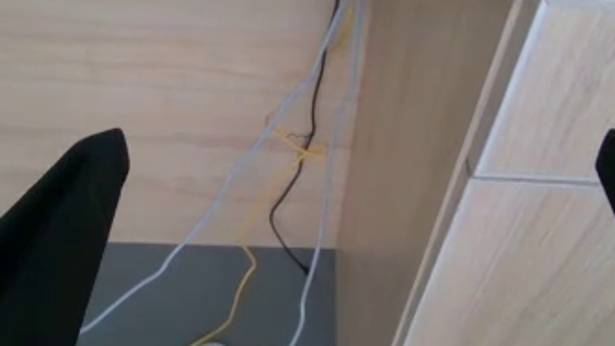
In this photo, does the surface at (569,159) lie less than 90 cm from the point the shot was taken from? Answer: Yes.
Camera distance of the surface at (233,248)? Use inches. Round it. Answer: Approximately 48 in.
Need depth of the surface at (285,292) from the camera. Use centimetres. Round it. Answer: Approximately 118 cm.
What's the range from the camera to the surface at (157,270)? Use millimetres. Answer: Approximately 1200 mm.
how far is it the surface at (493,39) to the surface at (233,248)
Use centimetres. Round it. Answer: Approximately 95 cm.
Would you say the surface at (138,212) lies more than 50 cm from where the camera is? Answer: Yes.
